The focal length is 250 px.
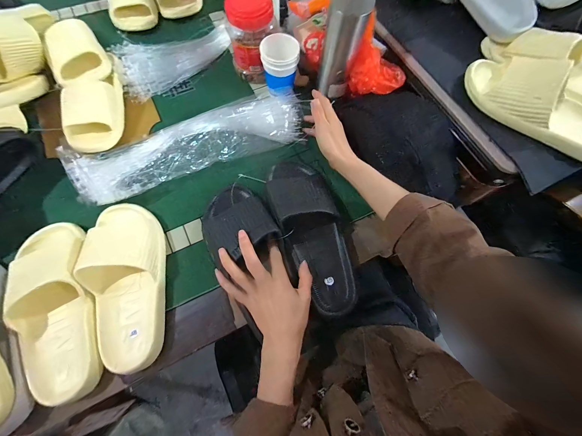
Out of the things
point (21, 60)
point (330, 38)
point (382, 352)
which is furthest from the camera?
point (21, 60)

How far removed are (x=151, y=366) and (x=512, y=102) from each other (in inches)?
26.27

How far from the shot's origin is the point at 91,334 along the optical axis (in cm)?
35.3

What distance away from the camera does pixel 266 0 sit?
1.460ft

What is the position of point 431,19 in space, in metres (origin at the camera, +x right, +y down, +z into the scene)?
(0.278, -0.391, 0.495)

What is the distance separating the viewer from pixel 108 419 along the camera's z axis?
1.921 feet

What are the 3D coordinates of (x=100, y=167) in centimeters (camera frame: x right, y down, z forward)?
(-31.5, -8.3, 41.5)

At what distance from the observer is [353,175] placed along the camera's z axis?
1.319 feet

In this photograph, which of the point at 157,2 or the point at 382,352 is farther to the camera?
the point at 157,2

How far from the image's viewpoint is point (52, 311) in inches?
14.42

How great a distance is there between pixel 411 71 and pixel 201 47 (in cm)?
45.1

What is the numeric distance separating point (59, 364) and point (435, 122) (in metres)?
0.67

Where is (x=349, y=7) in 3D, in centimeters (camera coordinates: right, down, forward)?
(8.6, -31.2, 37.2)

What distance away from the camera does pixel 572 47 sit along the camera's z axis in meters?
0.39

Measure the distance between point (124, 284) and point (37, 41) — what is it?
0.52 meters

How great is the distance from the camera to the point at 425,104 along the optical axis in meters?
0.44

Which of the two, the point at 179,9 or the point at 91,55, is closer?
the point at 91,55

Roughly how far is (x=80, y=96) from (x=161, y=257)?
35.8 cm

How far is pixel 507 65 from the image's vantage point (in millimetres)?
403

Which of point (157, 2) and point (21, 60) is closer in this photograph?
point (21, 60)

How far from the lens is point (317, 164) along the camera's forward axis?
48.1cm

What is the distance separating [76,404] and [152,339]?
14.0 centimetres

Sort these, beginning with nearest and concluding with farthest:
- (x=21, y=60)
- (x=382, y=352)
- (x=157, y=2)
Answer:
(x=382, y=352) → (x=21, y=60) → (x=157, y=2)
